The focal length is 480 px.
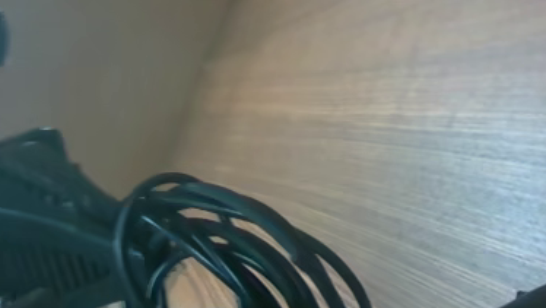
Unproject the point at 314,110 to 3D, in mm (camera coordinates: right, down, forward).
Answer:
(43, -45, 479)

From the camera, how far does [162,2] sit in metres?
0.918

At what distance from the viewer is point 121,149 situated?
0.925m

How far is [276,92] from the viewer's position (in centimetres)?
58.1

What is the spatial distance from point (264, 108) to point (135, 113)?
41.9 centimetres

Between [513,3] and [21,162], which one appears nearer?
[21,162]

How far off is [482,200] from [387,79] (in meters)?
0.153

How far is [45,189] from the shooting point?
0.561ft

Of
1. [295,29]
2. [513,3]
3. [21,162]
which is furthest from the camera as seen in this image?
[295,29]

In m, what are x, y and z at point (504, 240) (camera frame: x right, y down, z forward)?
(0.122, 0.045, 0.244)

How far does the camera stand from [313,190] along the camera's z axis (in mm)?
428

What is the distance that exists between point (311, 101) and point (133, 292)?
366 mm

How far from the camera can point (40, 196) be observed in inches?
6.57

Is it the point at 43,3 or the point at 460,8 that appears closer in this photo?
the point at 460,8

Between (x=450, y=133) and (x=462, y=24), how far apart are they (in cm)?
8.7

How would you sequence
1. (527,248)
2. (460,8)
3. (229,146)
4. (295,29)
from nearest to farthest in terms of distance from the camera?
(527,248) < (460,8) < (295,29) < (229,146)

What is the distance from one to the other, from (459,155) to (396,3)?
18.5 cm

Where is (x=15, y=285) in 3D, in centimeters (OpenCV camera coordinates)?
(-8.5, 4.4, 16.1)

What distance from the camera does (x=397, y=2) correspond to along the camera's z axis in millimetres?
416

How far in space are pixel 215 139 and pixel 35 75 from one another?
38.6 centimetres

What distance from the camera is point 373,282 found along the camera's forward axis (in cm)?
31.9

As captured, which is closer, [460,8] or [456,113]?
[456,113]

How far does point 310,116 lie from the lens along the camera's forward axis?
485 mm
